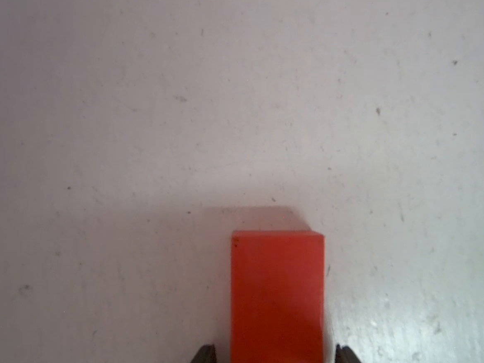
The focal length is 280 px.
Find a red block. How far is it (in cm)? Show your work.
Position in the image: (276, 305)
Edge pixels: (230, 345), (323, 343)
Size in pixels = √((323 - 230)² + (345 - 343)²) = 93 px
Real size ≈ 2.9 cm
Distance from the camera = focal length · real size / size in pixels = 280 · 2.9 / 93 = 8.7 cm
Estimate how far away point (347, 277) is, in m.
0.10
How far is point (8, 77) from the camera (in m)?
0.09
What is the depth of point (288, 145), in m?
0.10
